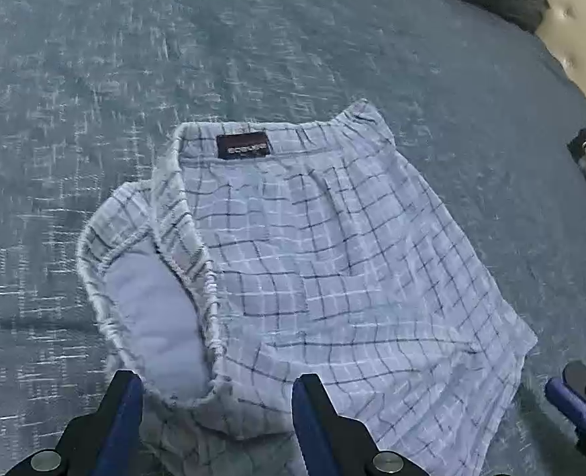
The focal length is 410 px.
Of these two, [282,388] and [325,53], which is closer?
[282,388]

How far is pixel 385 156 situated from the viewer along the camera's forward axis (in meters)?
0.276

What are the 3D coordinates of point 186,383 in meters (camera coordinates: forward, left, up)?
(0.145, 0.039, -0.055)

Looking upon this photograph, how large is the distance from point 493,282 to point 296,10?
319 millimetres

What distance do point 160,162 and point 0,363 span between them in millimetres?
120

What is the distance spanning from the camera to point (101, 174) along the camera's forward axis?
188 millimetres

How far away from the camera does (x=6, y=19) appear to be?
0.216 metres

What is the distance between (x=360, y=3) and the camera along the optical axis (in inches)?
19.00

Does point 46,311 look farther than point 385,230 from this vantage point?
No

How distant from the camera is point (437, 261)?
25.8 cm

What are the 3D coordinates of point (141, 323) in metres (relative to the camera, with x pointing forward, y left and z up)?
(0.153, 0.060, -0.034)

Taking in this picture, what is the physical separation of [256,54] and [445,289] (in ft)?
0.726

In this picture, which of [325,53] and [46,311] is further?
[325,53]

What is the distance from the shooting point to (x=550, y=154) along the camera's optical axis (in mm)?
510

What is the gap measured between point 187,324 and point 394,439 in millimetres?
121

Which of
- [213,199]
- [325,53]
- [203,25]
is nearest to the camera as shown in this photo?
[213,199]

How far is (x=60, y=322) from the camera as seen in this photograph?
14.4 cm

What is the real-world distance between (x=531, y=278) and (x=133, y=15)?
39.9 cm

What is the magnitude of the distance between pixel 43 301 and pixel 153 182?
76 mm

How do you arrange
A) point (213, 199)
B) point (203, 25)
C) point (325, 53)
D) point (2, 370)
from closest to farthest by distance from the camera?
point (2, 370), point (213, 199), point (203, 25), point (325, 53)

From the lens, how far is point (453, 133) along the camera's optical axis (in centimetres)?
38.1

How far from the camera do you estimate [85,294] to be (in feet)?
0.508

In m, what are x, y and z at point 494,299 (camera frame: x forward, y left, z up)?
(0.279, -0.152, -0.041)
